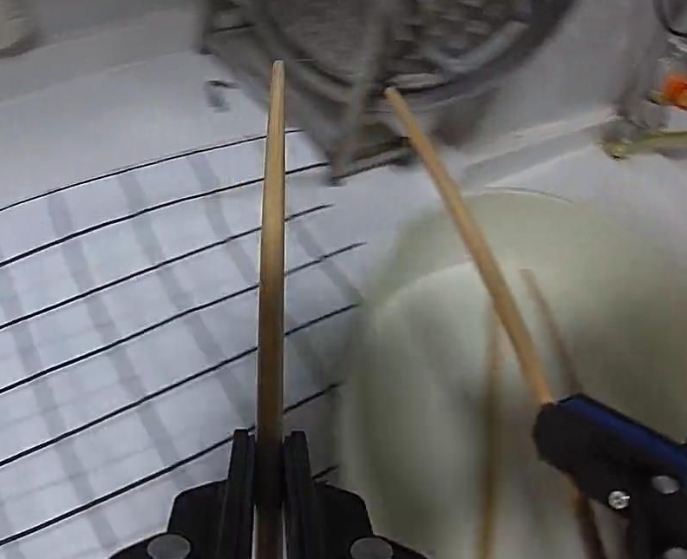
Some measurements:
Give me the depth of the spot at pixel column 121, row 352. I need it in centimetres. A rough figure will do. 27 cm
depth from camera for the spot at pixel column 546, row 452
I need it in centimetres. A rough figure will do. 14 cm
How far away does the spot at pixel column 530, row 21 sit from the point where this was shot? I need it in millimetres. 247 mm
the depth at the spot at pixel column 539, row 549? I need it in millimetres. 239 mm
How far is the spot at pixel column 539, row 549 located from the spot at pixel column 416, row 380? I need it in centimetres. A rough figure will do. 11 cm
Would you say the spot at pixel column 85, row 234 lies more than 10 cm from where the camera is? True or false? true
